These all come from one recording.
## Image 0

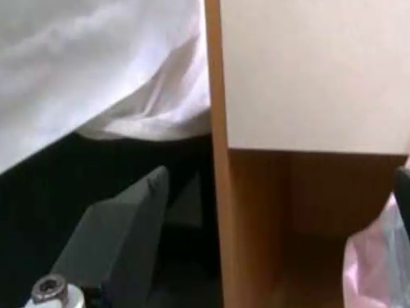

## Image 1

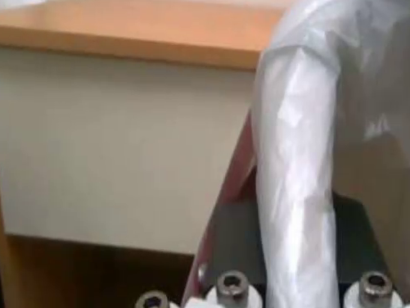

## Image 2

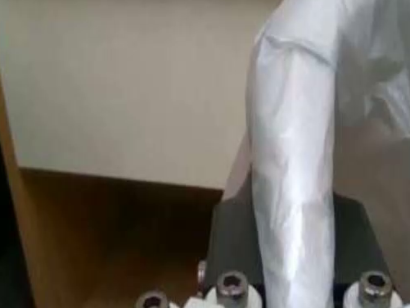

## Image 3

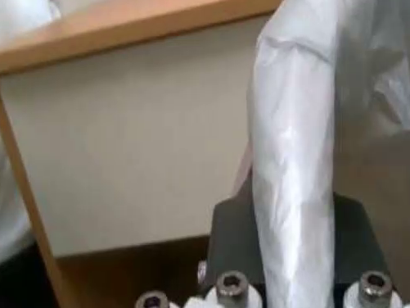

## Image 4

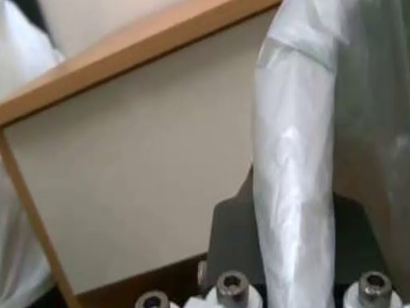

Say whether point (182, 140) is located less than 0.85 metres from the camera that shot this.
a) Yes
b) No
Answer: a) Yes
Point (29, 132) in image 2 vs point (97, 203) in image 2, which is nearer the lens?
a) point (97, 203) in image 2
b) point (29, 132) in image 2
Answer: b) point (29, 132) in image 2
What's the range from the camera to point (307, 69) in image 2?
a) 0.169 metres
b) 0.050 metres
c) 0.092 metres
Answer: c) 0.092 metres
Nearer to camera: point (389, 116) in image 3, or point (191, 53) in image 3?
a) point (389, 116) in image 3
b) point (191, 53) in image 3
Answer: a) point (389, 116) in image 3
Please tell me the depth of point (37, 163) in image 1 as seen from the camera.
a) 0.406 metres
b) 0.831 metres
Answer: a) 0.406 metres
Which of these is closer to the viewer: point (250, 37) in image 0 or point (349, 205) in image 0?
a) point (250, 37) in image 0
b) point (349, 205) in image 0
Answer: a) point (250, 37) in image 0
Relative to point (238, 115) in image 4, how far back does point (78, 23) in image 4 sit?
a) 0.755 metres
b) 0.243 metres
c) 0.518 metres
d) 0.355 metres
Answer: d) 0.355 metres
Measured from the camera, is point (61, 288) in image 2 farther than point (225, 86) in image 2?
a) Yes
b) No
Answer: a) Yes
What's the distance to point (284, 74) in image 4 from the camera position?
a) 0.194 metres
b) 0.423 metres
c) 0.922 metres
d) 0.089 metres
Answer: d) 0.089 metres
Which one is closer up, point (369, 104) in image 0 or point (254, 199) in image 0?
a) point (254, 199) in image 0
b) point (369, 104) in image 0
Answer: b) point (369, 104) in image 0
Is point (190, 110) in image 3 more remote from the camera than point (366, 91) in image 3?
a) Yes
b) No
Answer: a) Yes
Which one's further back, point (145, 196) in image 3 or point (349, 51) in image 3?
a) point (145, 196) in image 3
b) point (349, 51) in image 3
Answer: a) point (145, 196) in image 3
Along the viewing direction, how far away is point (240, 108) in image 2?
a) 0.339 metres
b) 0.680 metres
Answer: a) 0.339 metres
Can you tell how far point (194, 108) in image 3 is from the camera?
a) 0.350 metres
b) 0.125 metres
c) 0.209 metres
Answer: a) 0.350 metres
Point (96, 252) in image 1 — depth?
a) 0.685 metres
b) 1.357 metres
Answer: a) 0.685 metres
